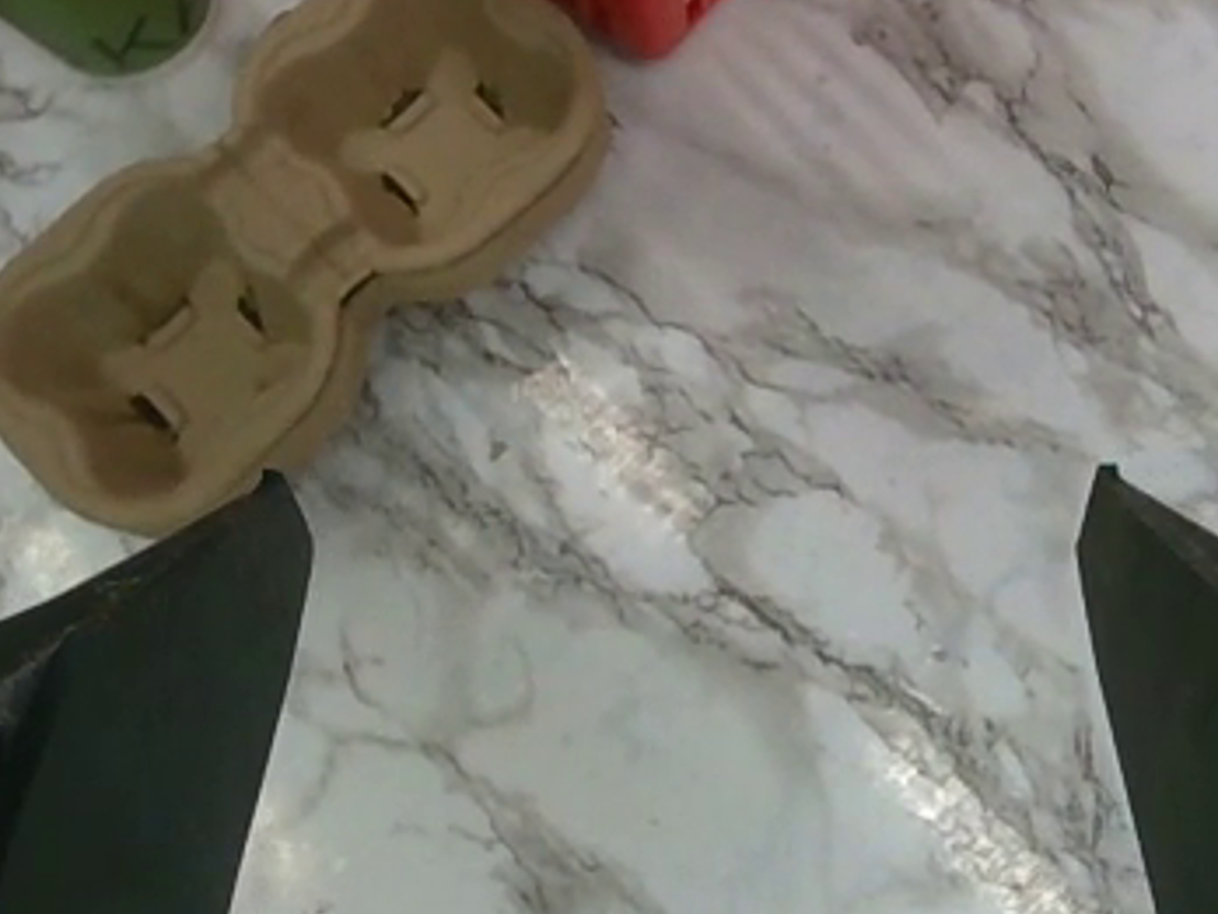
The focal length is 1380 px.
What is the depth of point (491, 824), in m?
0.443
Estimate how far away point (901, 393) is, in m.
0.480
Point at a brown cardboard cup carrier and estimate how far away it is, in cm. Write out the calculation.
Location: (169, 348)
Edge pixels: (35, 471), (549, 5)
Span in the image = √((549 - 35)² + (471 - 5)²) = 694 px
Physical span ≈ 21.2 cm
Distance from the camera = focal length · physical span / span in the image = 1380 · 21.2 / 694 = 42.2 cm
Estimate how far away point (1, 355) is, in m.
0.423
